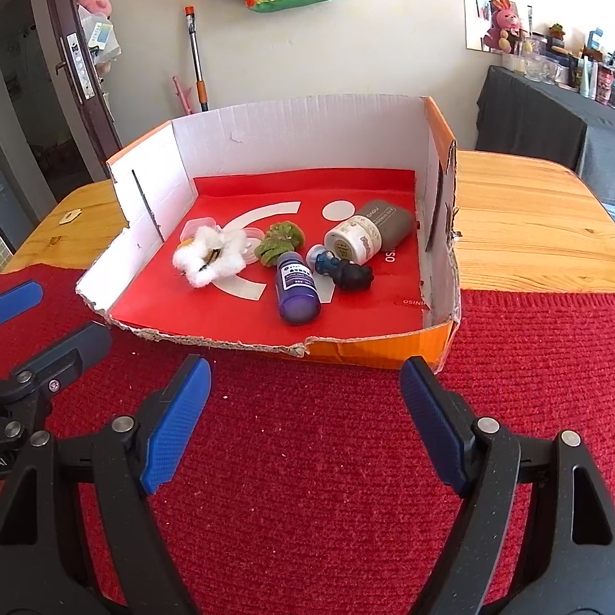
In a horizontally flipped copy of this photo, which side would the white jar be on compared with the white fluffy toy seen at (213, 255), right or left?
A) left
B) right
A) left
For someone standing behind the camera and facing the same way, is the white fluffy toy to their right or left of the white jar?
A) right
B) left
B) left
